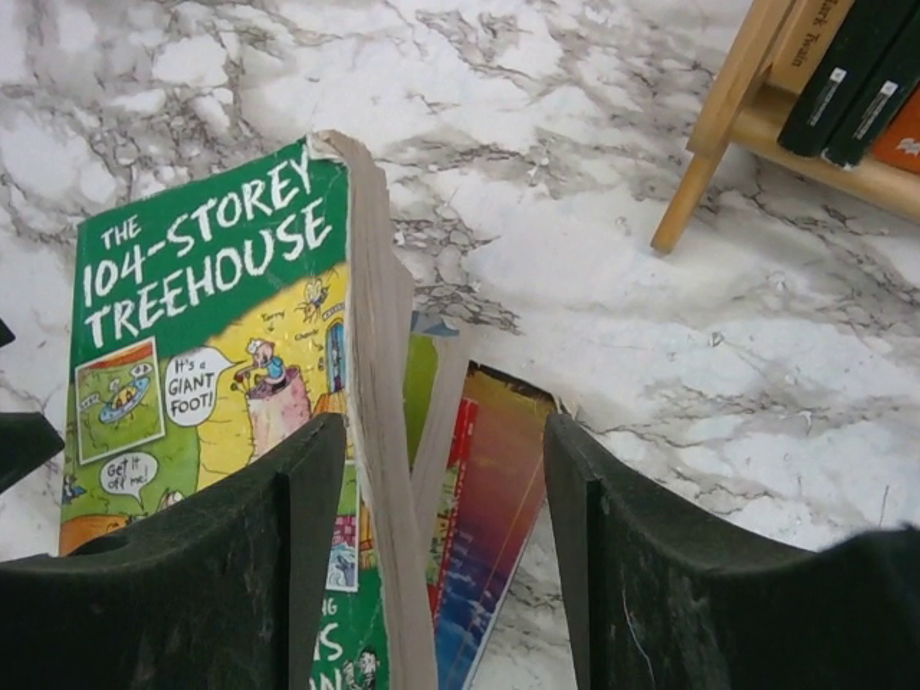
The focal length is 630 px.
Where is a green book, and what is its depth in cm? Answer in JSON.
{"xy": [805, 122], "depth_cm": 22.7}
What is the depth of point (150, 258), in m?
0.237
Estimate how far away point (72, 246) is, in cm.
40.6
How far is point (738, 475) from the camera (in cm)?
31.2
